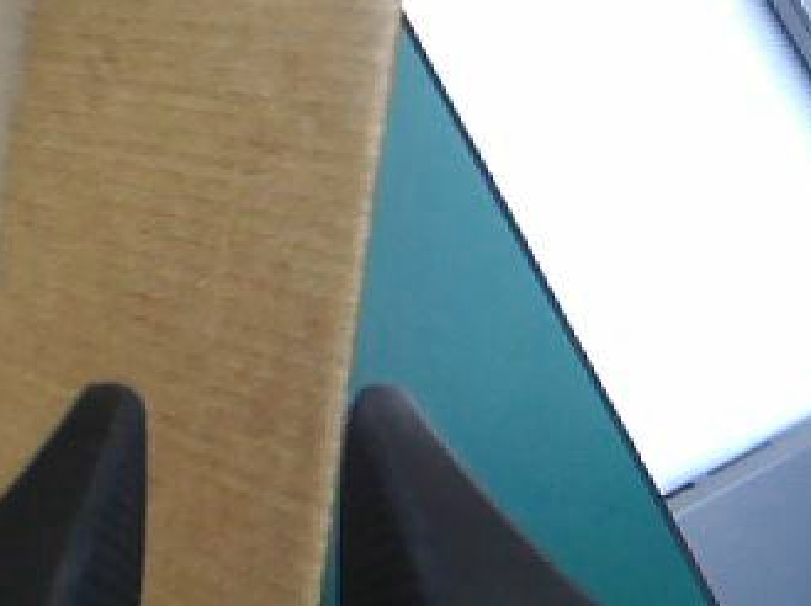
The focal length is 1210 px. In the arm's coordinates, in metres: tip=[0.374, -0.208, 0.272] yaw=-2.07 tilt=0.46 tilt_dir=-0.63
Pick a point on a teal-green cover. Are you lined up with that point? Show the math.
Teal-green cover: pixel (462, 321)
Going straight down, the gripper lands at: (182, 346)
Error right in the picture: about 0.075 m
Error up in the picture: about 0.008 m
Picture right, in the arm's axes = (cos(yaw), sin(yaw)) = (cos(-2.07), sin(-2.07)) = (-0.479, -0.878)
Picture up, in the arm's axes = (-sin(yaw), cos(yaw)) = (0.878, -0.479)
Move = error right * picture right + error up * picture up = 0.075 * (-0.479, -0.878) + 0.008 * (0.878, -0.479) = (-0.029, -0.070) m
Goal = tip + move = (0.374, -0.208) + (-0.029, -0.070) = (0.345, -0.278) m
Distance to move = sqrt((-0.029)^2 + (-0.070)^2) = 0.076 m
Lined up (within 0.02 m)? 0.076 >= 0.02, so no
